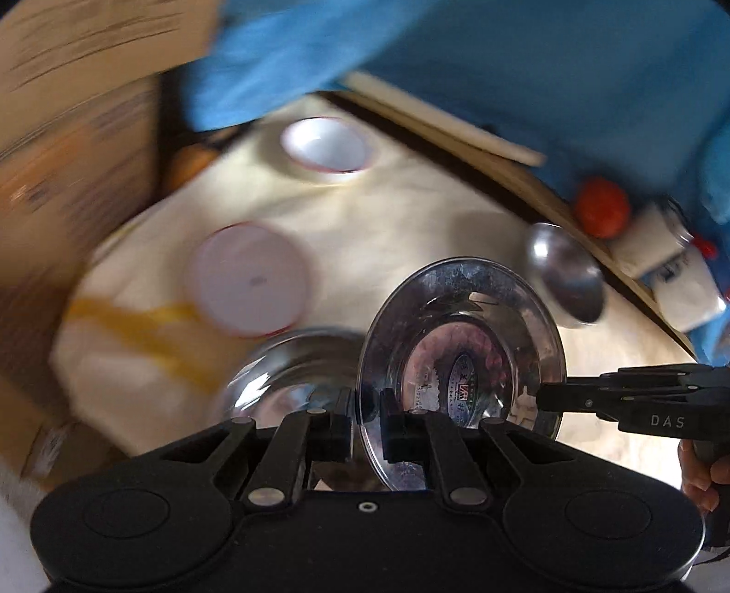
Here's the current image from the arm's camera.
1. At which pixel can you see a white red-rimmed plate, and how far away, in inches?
column 249, row 278, 10 inches
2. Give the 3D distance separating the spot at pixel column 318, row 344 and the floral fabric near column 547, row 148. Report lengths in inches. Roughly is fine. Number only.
No floral fabric visible
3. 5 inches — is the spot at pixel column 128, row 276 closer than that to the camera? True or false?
False
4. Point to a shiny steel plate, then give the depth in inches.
column 461, row 348, 7 inches
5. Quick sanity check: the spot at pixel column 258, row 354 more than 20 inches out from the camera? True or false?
False
